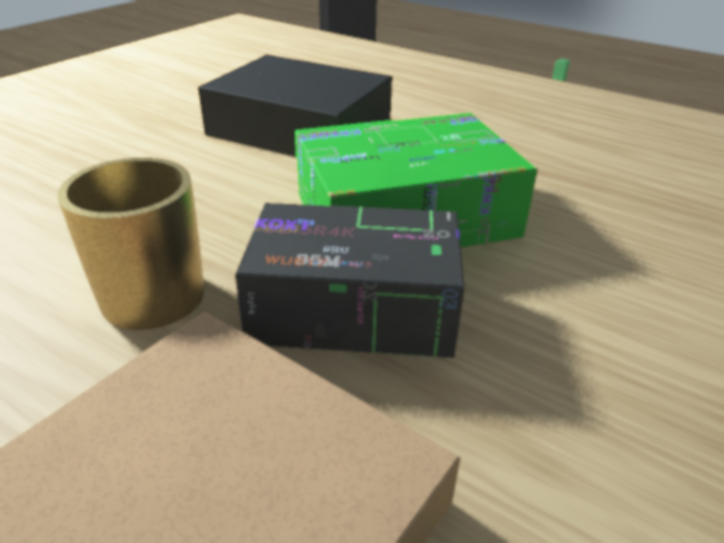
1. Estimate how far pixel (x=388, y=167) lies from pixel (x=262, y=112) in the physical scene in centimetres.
13.5 centimetres
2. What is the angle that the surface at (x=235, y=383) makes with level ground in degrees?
0°
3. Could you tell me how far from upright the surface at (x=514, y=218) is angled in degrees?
0°
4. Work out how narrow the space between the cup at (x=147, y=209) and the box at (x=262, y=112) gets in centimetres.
13.3 centimetres
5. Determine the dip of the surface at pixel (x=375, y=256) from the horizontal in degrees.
0°
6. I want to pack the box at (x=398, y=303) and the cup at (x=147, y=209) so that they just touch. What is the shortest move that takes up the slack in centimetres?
2.5 centimetres
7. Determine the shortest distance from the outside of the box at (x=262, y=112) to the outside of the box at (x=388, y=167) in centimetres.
3.0 centimetres
